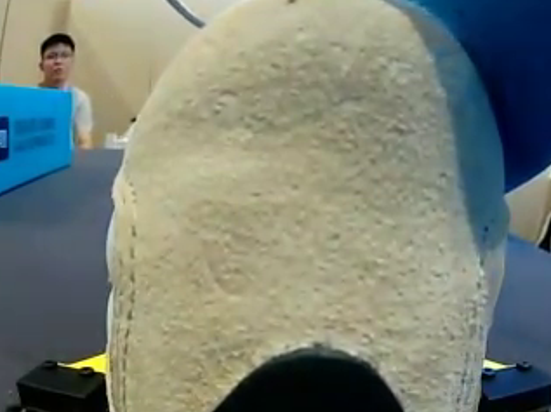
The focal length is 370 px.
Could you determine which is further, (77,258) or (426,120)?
(77,258)

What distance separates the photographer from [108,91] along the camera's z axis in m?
2.247

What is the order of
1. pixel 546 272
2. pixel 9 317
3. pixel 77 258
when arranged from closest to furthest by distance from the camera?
1. pixel 9 317
2. pixel 77 258
3. pixel 546 272

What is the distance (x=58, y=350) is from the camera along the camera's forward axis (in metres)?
0.139

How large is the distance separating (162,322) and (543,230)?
10.245 ft

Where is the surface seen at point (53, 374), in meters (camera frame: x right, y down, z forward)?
(-0.051, 0.038, 0.066)

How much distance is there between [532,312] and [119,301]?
254 mm

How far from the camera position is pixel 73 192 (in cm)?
42.1

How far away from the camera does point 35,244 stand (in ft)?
0.827

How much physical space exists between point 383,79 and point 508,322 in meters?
0.213

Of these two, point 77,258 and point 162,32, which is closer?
point 77,258

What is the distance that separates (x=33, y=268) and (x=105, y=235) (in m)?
0.085

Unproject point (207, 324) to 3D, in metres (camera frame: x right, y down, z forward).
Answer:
(-0.009, 0.016, 0.048)

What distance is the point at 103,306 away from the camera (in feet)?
0.602

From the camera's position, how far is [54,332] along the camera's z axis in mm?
151

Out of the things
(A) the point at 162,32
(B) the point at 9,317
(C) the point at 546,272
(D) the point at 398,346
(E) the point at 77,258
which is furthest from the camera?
(A) the point at 162,32

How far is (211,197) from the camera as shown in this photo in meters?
0.050

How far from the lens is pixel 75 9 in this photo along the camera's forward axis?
7.197ft

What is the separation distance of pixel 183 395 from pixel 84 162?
0.716 metres

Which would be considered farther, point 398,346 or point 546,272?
point 546,272

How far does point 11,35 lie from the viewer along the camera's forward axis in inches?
73.54

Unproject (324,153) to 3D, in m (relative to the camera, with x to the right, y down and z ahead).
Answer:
(0.006, -0.007, 0.048)

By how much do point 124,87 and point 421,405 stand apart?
255.7 centimetres
